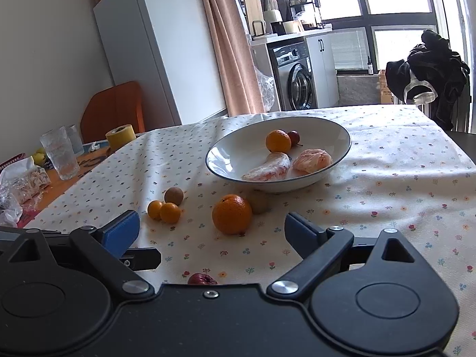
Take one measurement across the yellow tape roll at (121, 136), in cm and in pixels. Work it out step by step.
True span ≈ 7.7 cm
Edges: (108, 143), (133, 130)
Apparent span = sqrt((133 - 108)^2 + (143 - 130)^2) = 28 px
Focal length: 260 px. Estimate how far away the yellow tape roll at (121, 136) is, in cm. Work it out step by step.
Distance = focal length * true span / apparent span = 260 * 7.7 / 28 = 71.5 cm
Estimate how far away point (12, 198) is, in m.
0.446
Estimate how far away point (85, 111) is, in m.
1.353
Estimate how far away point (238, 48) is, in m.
1.316
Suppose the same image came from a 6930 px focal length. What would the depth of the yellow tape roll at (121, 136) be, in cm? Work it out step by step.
Distance = focal length * true span / apparent span = 6930 * 7.7 / 28 = 1905.8 cm
